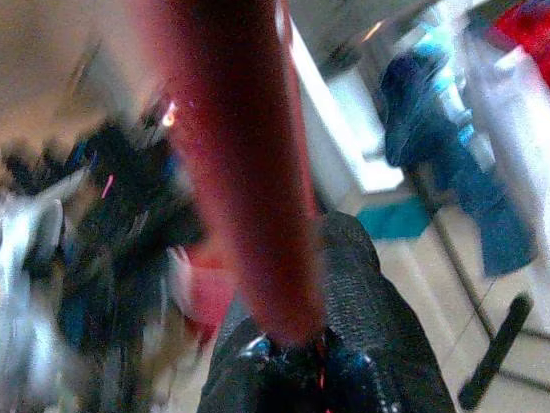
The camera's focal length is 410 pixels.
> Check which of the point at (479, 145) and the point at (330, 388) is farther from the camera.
The point at (479, 145), by depth.
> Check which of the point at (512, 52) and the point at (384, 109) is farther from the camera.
The point at (384, 109), by depth.
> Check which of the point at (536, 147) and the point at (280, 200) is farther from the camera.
The point at (536, 147), by depth.
